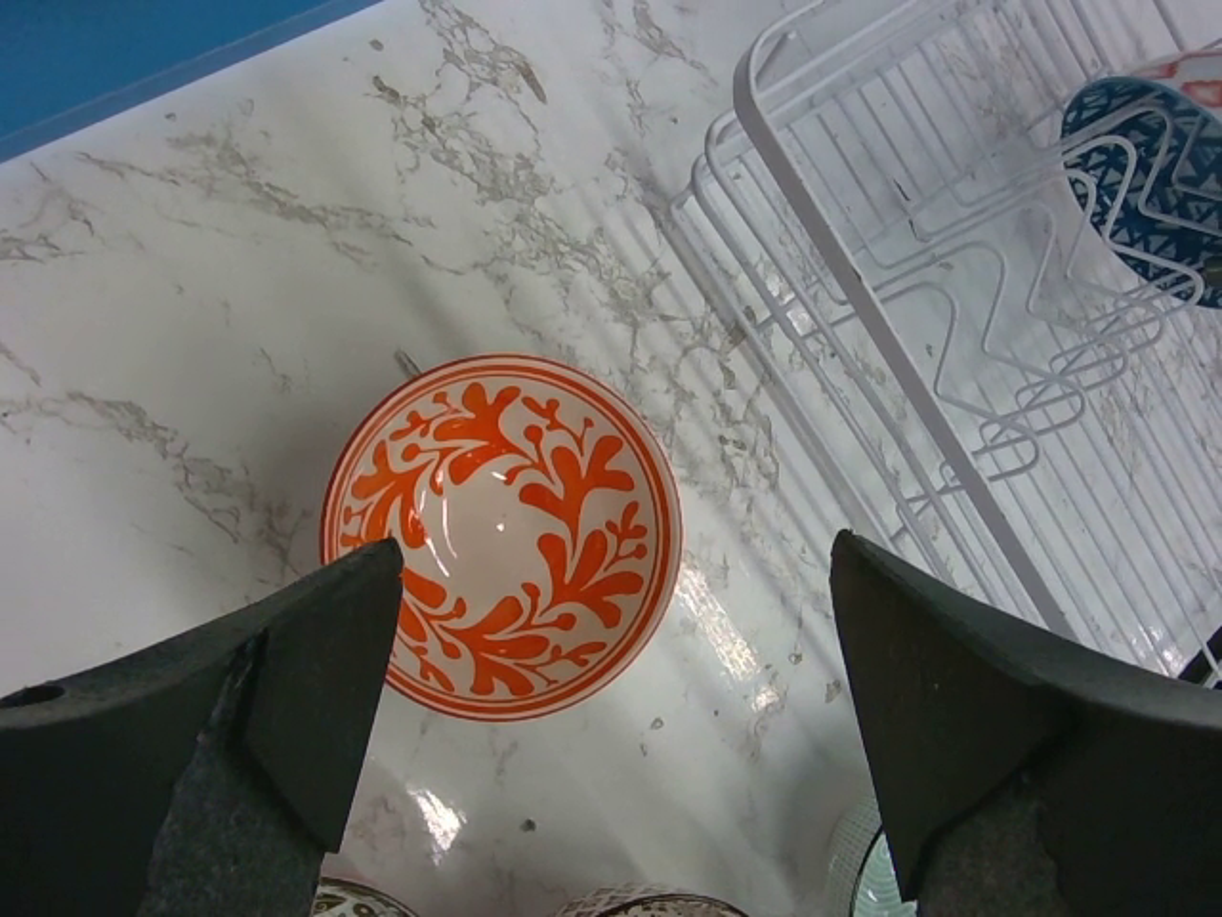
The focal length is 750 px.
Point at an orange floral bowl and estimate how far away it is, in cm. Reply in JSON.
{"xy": [524, 491], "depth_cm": 28.2}
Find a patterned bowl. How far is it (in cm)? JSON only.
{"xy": [1152, 191], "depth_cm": 31.9}
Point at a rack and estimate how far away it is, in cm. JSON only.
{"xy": [1003, 402], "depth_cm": 38.3}
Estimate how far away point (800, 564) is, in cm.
33.7
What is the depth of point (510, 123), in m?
0.30
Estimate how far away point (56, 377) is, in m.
0.25
